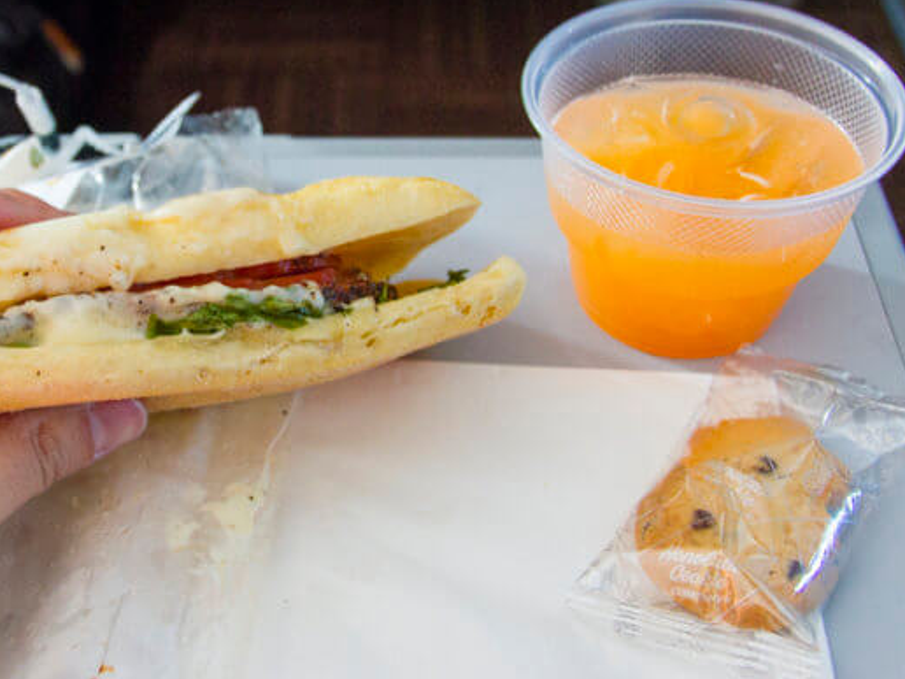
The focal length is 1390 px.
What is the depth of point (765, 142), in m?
0.32
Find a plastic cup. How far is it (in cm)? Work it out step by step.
Pixel: (688, 235)
Endpoints: (623, 339), (777, 9)
Apparent span = √((777 - 623)² + (339 - 9)²) = 364 px
Real span ≈ 8.4 cm
Distance from the camera = focal length · real span / apparent span = 1390 · 8.4 / 364 = 32.1 cm
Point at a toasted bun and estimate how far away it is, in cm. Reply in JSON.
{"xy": [167, 360], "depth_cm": 28.6}
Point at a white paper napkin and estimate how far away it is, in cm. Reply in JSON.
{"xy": [493, 578], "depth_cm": 28.3}
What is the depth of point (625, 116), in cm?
33.4
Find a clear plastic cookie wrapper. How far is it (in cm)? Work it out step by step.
Pixel: (756, 514)
Endpoints: (648, 639), (867, 385)
Apparent span = √((867 - 648)² + (639 - 385)²) = 335 px
Real span ≈ 6.8 cm
Distance from the camera = focal length · real span / apparent span = 1390 · 6.8 / 335 = 28.2 cm
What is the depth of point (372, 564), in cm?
28.8
